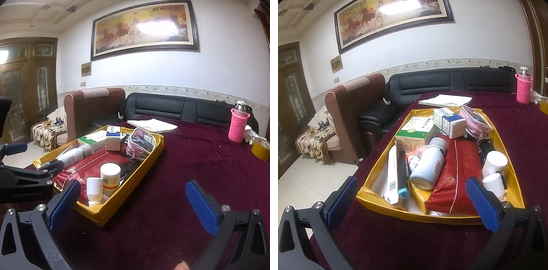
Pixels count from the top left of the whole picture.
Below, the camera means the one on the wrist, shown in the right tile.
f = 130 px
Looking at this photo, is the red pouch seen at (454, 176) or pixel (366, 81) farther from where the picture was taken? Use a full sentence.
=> As for the red pouch seen at (454, 176) and pixel (366, 81), the farther away is pixel (366, 81).
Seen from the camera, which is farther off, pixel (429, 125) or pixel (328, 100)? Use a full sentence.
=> Between pixel (429, 125) and pixel (328, 100), the one lying at greater depth is pixel (328, 100).
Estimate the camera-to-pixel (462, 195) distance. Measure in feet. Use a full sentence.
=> The distance from the camera to pixel (462, 195) is 0.4 ft.
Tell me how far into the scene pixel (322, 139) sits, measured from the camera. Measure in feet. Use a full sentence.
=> Pixel (322, 139) is at a depth of 4.6 ft.
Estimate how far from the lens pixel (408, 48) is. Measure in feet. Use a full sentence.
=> The depth of pixel (408, 48) is 4.9 ft.
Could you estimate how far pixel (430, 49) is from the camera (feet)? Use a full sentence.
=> From the viewpoint of this photo, pixel (430, 49) is 4.8 ft away.
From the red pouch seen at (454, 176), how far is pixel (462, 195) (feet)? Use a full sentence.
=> Taking depth into account, the red pouch seen at (454, 176) and pixel (462, 195) are 0.1 ft apart.
